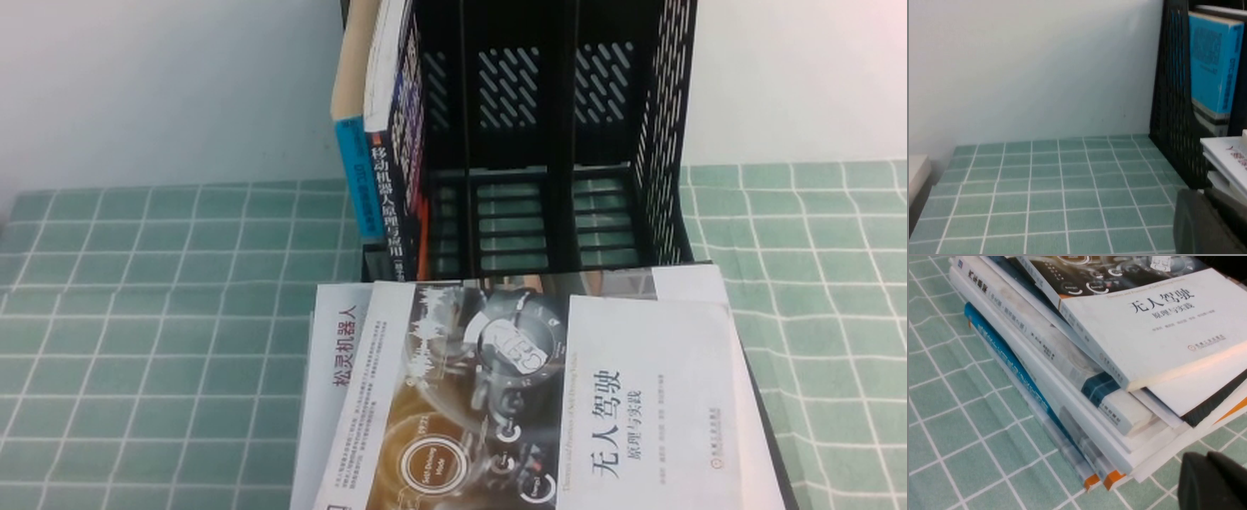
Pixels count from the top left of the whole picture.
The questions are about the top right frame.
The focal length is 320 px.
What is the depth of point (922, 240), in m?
0.39
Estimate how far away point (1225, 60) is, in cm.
37.4
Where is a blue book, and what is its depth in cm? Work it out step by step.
Location: (1210, 69)
Edge pixels: (1201, 123), (1217, 17)
Size in pixels = √((1217 - 1201)² + (123 - 17)²) = 107 px
Actual size ≈ 13.7 cm
Depth = focal length × actual size / size in pixels = 320 × 13.7 / 107 = 41.0 cm
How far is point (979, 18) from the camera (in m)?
0.53
